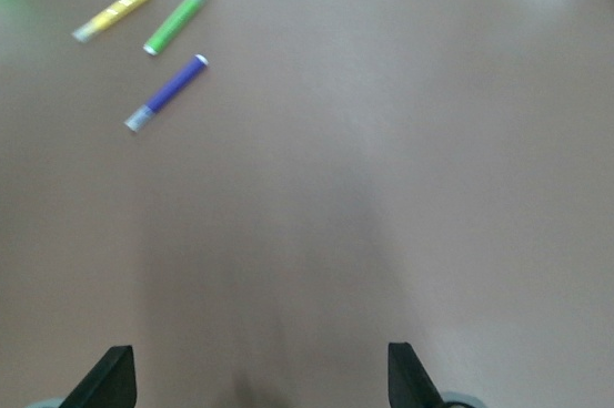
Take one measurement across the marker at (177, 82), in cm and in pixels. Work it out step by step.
Real span: about 13.4 cm
Edge pixels: (129, 128), (204, 57)
Apparent span = sqrt((204 - 129)^2 + (128 - 57)^2) = 103 px
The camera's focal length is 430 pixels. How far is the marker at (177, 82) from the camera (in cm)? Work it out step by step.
Depth = focal length * real span / apparent span = 430 * 13.4 / 103 = 55.9 cm
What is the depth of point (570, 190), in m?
0.393
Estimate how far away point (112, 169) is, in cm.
53.9
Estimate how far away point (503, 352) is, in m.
0.358
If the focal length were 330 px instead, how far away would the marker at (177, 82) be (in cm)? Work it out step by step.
Depth = focal length * real span / apparent span = 330 * 13.4 / 103 = 42.9 cm
